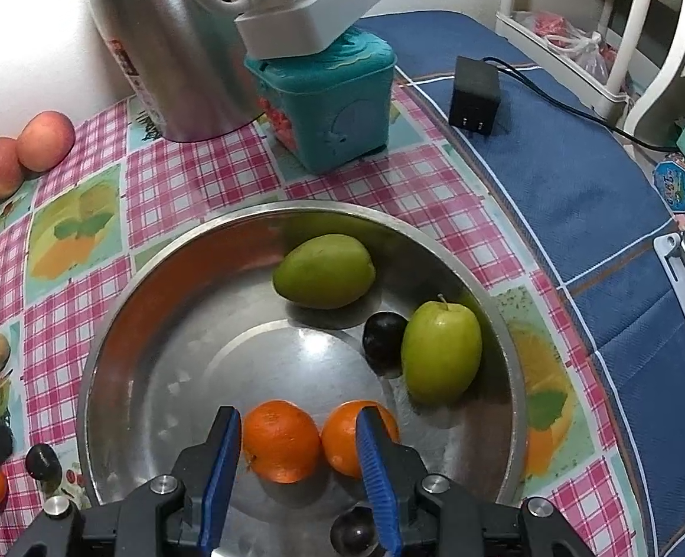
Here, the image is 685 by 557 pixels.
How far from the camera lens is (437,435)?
178 millimetres

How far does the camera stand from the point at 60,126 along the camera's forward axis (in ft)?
0.959

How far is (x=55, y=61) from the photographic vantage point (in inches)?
10.50

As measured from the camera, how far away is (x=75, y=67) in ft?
0.949

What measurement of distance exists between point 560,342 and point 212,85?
316 millimetres

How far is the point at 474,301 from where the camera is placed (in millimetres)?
178

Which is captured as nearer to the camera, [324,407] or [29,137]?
[324,407]

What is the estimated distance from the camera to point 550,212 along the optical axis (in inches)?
9.52

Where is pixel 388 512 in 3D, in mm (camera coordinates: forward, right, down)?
(71, 13, 54)

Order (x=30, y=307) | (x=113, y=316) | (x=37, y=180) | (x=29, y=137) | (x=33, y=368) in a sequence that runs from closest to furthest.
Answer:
1. (x=113, y=316)
2. (x=33, y=368)
3. (x=30, y=307)
4. (x=29, y=137)
5. (x=37, y=180)

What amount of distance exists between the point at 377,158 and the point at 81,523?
278 millimetres

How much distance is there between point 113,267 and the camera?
0.240 meters

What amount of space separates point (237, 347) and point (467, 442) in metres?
0.144

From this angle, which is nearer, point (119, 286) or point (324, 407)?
point (324, 407)

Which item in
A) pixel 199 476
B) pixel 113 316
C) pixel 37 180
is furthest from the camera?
pixel 37 180

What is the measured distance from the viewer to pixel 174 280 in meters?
0.205

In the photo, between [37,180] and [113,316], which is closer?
[113,316]

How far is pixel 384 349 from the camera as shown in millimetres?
184

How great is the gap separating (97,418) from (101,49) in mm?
404

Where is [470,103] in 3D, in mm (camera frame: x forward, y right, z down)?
(256, 106, -143)

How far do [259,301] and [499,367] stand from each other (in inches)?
5.66

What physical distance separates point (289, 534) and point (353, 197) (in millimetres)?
219

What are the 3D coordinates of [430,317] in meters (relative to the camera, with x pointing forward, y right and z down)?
(0.165, 0.041, 0.017)
